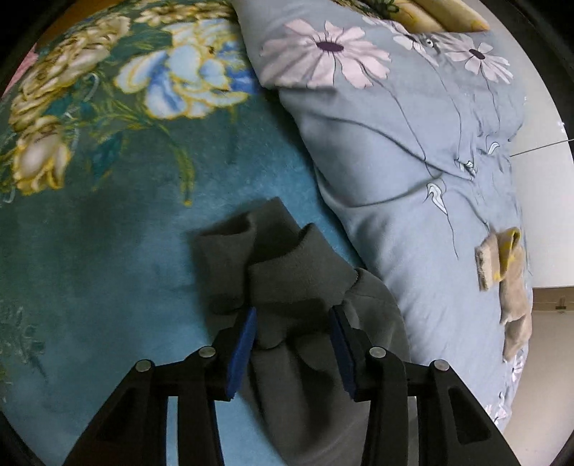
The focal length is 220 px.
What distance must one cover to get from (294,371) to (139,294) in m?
0.115

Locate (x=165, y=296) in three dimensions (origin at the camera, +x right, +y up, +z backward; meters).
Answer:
(-0.085, -0.032, -0.132)

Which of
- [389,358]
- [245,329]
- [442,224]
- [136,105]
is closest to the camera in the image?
[389,358]

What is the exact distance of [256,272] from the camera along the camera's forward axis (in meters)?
0.124

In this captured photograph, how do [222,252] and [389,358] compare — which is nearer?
[389,358]

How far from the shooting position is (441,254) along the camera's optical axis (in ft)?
0.612

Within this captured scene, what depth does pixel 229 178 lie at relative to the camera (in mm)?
154

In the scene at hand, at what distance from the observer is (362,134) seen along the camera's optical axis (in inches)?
5.49

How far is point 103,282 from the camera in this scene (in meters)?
0.112

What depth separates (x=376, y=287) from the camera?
13.5cm

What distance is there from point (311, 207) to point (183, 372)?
0.152m

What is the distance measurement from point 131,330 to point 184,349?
0.137 ft

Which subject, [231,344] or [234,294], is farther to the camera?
[234,294]

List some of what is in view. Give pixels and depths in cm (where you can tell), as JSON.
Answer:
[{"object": "teal flowered bedspread", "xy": [108, 215], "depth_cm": 11.6}, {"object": "light blue flowered duvet", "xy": [413, 161], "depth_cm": 17.0}, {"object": "beige cloth", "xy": [509, 280]}, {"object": "dark grey fleece garment", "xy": [287, 287], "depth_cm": 12.1}]

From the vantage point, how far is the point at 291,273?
120 mm

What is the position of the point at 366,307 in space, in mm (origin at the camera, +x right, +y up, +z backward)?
(47, -35, -129)

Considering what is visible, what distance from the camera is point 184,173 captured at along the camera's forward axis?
14.1cm

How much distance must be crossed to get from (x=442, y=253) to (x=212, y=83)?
27.8cm
